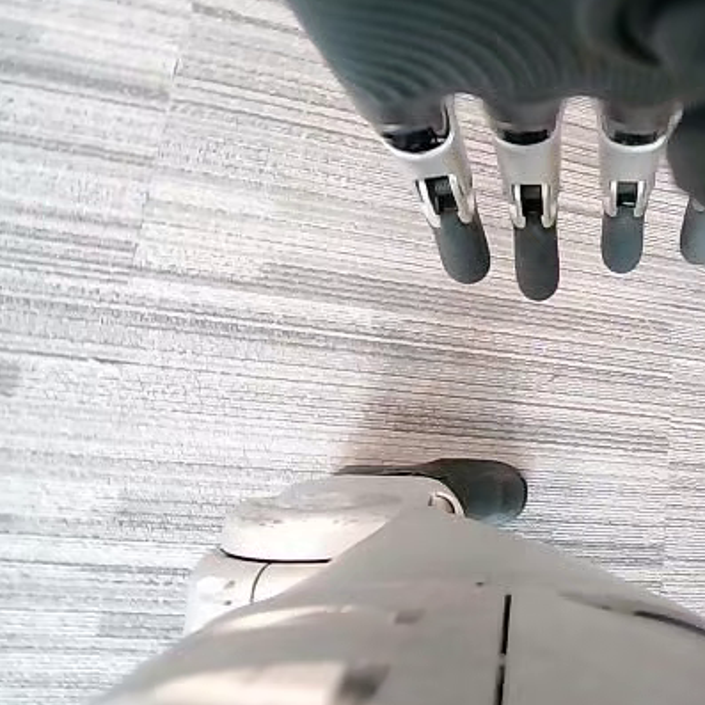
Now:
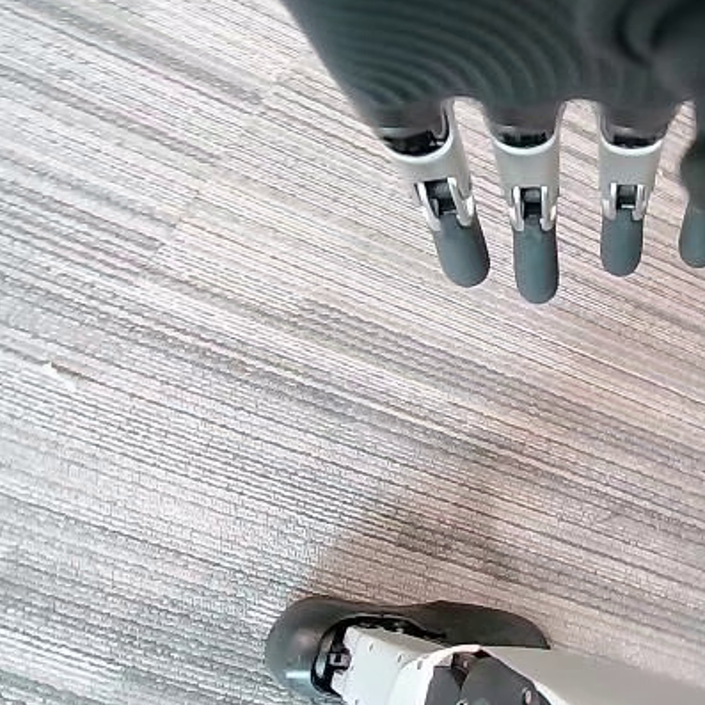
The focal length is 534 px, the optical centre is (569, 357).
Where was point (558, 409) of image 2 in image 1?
[494, 307]
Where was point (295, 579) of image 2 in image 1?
[329, 467]
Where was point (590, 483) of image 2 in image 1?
[530, 358]
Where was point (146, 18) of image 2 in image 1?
[42, 42]
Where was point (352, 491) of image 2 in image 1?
[351, 400]
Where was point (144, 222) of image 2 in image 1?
[116, 230]
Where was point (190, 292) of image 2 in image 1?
[174, 278]
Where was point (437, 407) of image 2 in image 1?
[397, 326]
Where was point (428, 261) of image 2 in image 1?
[355, 208]
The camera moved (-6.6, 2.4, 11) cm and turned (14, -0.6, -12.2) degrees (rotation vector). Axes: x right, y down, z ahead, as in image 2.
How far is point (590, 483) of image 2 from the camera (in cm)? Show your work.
In image 1: (530, 358)
Lens distortion: small
Corrected for the turn = (530, 358) rotated by (-14, 0.6, 12.2) degrees = (521, 482)
Parallax in x = 521 - 590 = -69 px
Pixels from centre = 521 - 569 = -48 px
Depth = (focal length * move right - pixels from centre * move ahead) / parallax = (534 * (-6.6) - (-48) * 11) / (-69) = (-3524.4 - (-528)) / (-69) = -2996.4 / (-69) = 43.4 cm
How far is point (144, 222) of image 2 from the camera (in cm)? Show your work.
In image 1: (116, 230)
Lens distortion: small
Corrected for the turn = (116, 230) rotated by (-14, 0.6, 12.2) degrees = (168, 276)
Parallax in y = 276 - 222 = 54 px
Pixels from centre = 276 - 357 = -81 px
Depth = (focal length * move down - pixels from centre * move ahead) / parallax = (534 * 2.4 - (-81) * 11) / 54 = (1281.6 - (-891)) / 54 = 2172.6 / 54 = 40.2 cm
